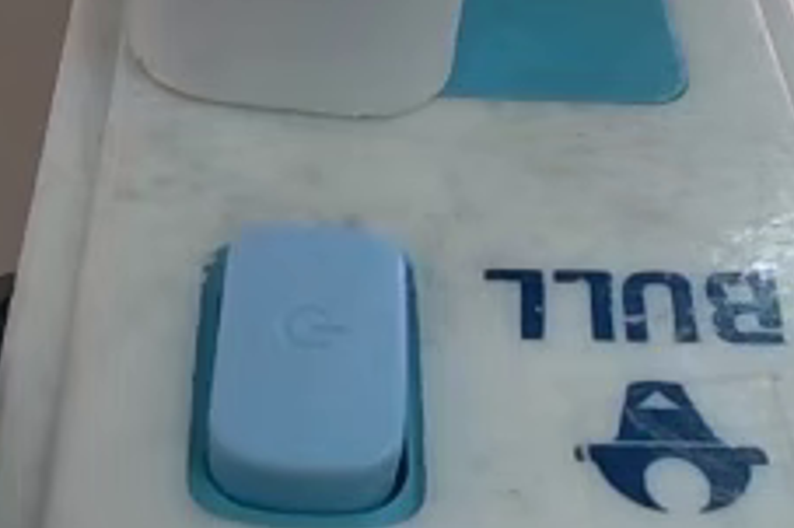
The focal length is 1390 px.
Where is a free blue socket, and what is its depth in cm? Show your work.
Pixel: (309, 386)
Opposite edges: (216, 363), (408, 378)
Size in pixels = √((408 - 216)² + (378 - 363)²) = 193 px
Actual size ≈ 1.1 cm
Depth = focal length · actual size / size in pixels = 1390 · 1.1 / 193 = 7.9 cm
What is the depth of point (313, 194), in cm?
9.2
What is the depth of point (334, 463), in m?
0.07
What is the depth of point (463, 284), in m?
0.09
